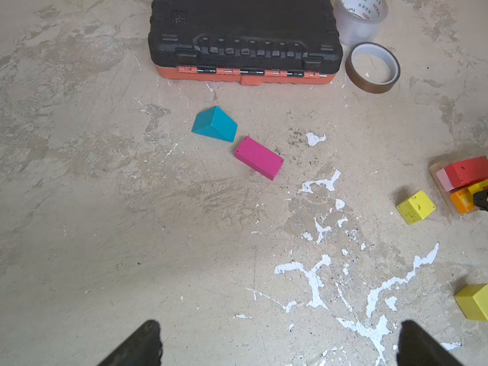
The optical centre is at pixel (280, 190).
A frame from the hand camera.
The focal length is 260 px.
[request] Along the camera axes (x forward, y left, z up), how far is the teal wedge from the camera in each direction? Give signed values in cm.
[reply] (33.4, 8.4, 7.8)
